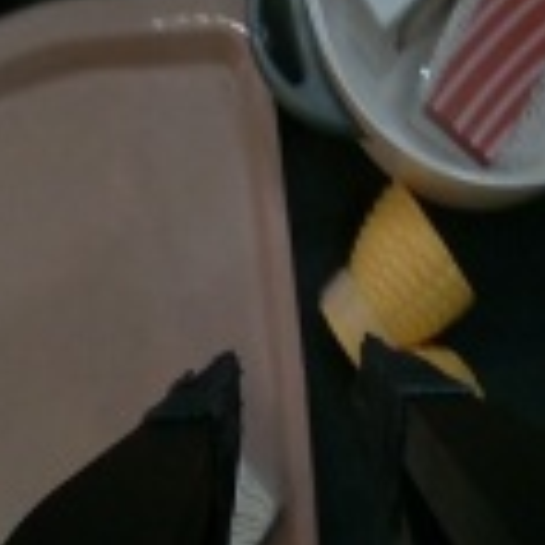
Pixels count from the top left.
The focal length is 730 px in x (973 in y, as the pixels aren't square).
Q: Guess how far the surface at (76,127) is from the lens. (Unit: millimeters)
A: That's 277 millimeters.
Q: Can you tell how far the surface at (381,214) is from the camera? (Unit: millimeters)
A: About 234 millimeters from the camera.
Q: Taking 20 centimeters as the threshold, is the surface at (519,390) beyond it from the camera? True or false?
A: True
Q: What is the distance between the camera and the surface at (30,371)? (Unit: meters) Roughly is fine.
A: About 0.27 meters.
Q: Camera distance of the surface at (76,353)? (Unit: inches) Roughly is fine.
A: The surface at (76,353) sits about 10 inches away.
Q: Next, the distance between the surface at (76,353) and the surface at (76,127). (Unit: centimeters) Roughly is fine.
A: Estimated: 7 centimeters.
